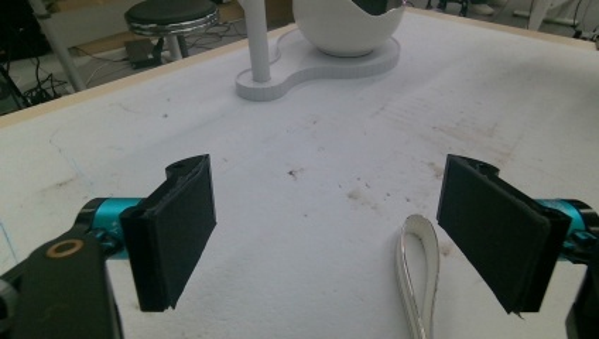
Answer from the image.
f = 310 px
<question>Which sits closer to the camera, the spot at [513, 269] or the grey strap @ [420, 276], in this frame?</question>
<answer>the spot at [513, 269]</answer>
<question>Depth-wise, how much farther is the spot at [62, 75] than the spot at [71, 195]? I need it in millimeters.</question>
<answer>1490 mm</answer>
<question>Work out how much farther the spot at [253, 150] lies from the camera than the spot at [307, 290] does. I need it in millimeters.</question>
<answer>94 mm</answer>
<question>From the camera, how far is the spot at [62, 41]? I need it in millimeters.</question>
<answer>1415 mm</answer>
